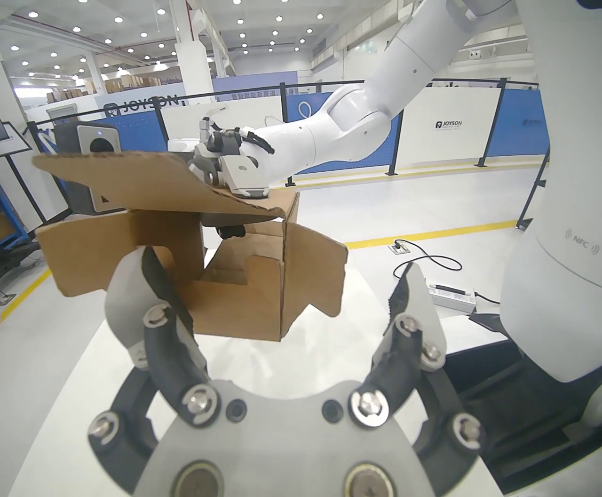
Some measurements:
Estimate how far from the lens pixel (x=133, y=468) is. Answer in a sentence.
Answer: That's 0.05 meters.
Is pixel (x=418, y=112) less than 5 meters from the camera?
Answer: yes
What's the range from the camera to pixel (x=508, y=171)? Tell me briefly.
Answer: Roughly 2.93 meters from the viewpoint.
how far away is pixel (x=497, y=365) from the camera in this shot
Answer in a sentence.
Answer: The depth is 0.58 meters.
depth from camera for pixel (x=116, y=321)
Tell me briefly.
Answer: Estimated at 0.08 meters.
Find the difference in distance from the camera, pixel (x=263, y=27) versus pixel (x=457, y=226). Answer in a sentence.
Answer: I'd say 3.27 meters.
